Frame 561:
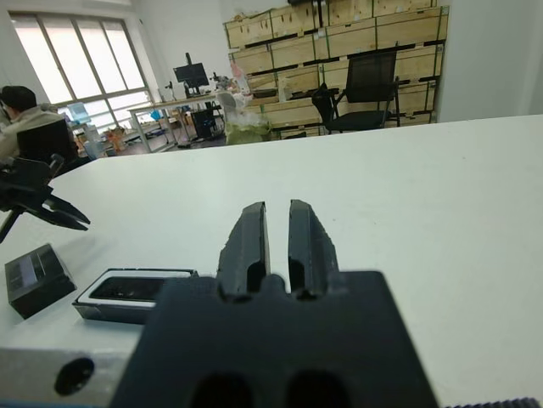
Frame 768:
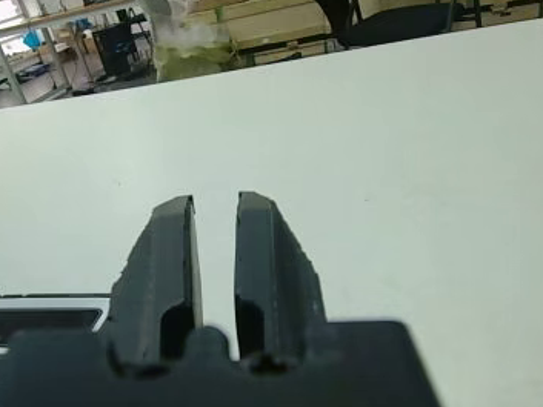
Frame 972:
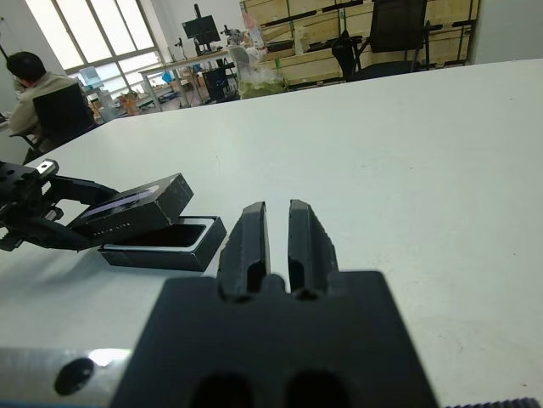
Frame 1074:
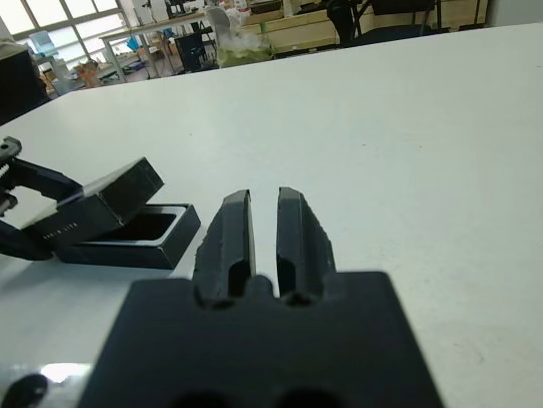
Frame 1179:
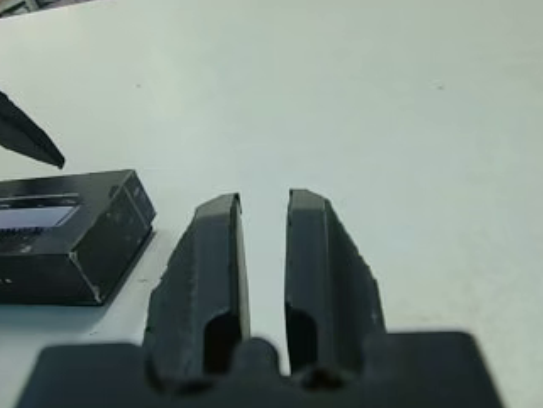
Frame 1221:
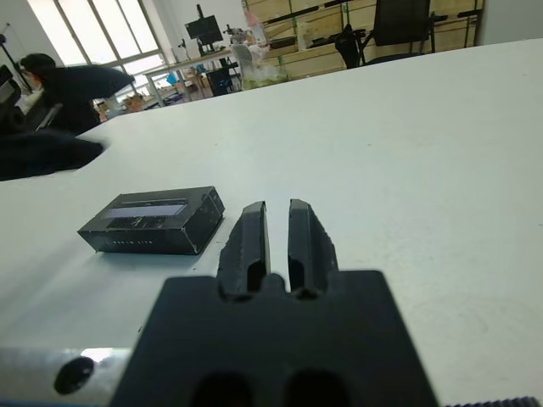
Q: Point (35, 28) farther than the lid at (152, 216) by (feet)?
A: 8.3 feet.
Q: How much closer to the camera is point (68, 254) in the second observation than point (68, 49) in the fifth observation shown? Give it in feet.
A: 0.8 feet.
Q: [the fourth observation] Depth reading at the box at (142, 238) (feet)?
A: 0.7 feet.
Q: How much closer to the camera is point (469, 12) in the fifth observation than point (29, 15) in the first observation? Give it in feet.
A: 8.5 feet.
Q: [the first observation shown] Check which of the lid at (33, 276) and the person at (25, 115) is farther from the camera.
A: The person.
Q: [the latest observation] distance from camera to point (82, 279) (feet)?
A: 0.7 feet.
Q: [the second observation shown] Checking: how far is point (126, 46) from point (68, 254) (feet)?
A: 12.8 feet.
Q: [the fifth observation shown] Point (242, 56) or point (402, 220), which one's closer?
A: Point (402, 220).
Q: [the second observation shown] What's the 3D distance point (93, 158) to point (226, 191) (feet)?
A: 0.7 feet.
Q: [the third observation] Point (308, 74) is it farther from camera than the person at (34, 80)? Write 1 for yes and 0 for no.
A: 1
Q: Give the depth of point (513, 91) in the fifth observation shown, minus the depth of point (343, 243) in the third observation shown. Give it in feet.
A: 0.2 feet.
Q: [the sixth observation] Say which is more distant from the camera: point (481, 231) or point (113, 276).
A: Point (113, 276).
